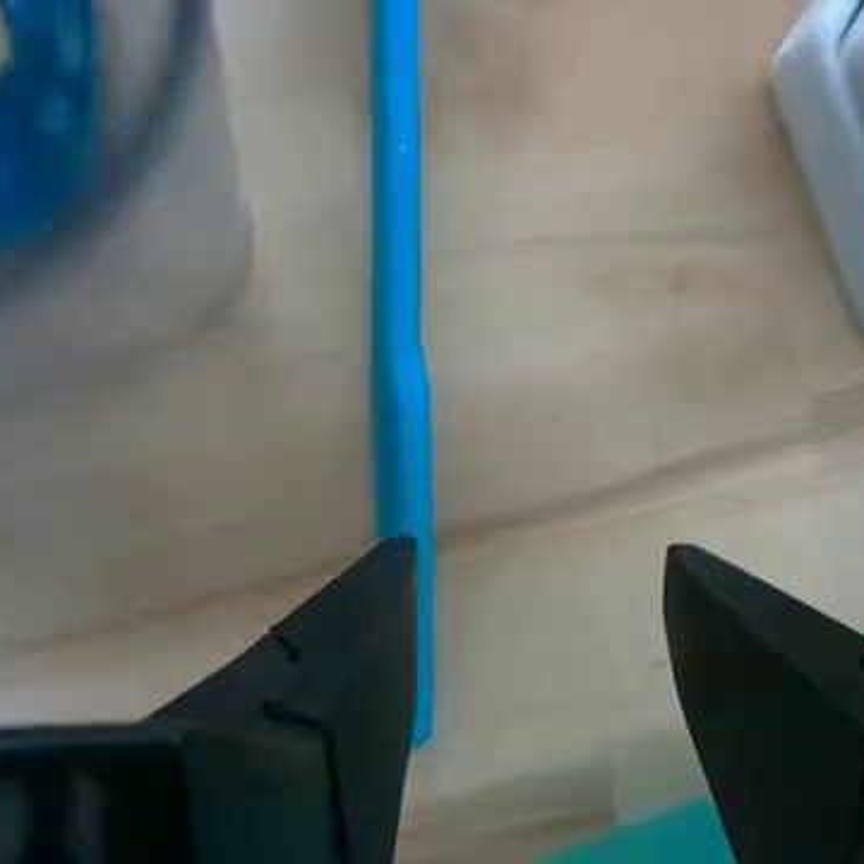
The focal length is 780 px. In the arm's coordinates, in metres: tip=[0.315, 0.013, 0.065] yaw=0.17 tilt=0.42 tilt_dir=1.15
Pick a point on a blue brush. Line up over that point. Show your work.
Blue brush: pixel (399, 361)
Going straight down, the gripper lands at: (465, 529)
Error right in the picture ~ -0.015 m
Error up in the picture ~ 0.034 m
Picture right, in the arm's axes = (cos(yaw), sin(yaw)) = (cos(0.17), sin(0.17)) = (0.986, 0.169)
Picture up, in the arm's axes = (-sin(yaw), cos(yaw)) = (-0.169, 0.986)
Move = error right * picture right + error up * picture up = -0.015 * (0.986, 0.169) + 0.034 * (-0.169, 0.986) = (-0.021, 0.031) m
New position = tip + move = (0.315, 0.013) + (-0.021, 0.031) = (0.294, 0.044) m
Length of the move = sqrt((-0.021)**2 + 0.031**2) = 0.037 m
Lined up before moving (within 0.02 m)? 0.037 >= 0.02, so no
